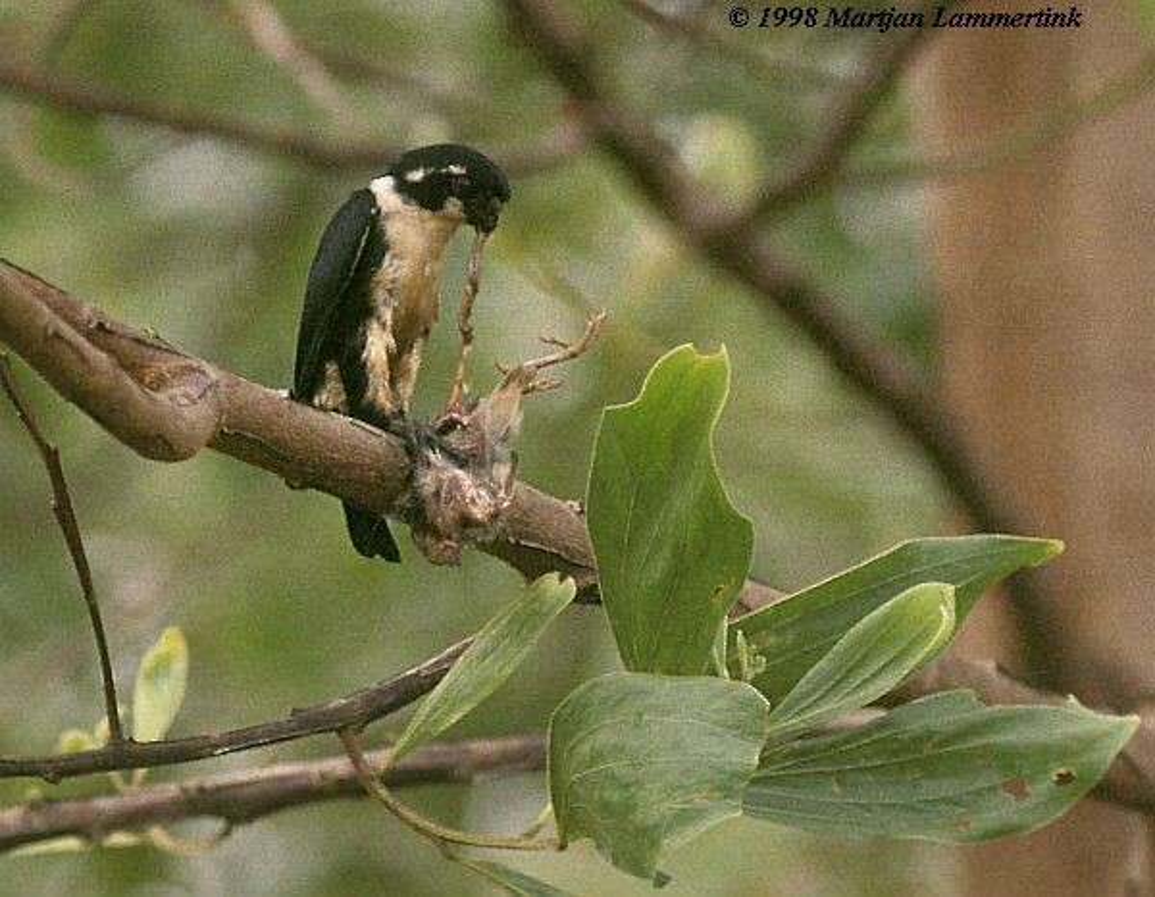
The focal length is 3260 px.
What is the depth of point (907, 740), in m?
1.12
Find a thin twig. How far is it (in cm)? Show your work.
Location: (420, 820)
Endpoints: (337, 736), (557, 849)
Apparent size = sqrt((557 - 337)**2 + (849 - 736)**2) = 247 px
True size ~ 8.1 cm
Distance from the camera = focal length * true size / apparent size = 3260 * 8.1 / 247 = 106.9 cm
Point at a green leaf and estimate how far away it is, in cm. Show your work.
Location: (942, 768)
Endpoints: (745, 795), (1130, 734)
Apparent size = sqrt((1130 - 745)**2 + (795 - 734)**2) = 390 px
True size ~ 13.4 cm
Distance from the camera = focal length * true size / apparent size = 3260 * 13.4 / 390 = 112.0 cm
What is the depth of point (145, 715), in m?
1.21
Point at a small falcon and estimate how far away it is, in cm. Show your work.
Location: (385, 295)
Endpoints: (355, 545), (439, 145)
Apparent size = sqrt((439 - 355)**2 + (545 - 145)**2) = 409 px
True size ~ 15.4 cm
Distance from the camera = focal length * true size / apparent size = 3260 * 15.4 / 409 = 122.7 cm
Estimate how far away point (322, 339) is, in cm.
120.4
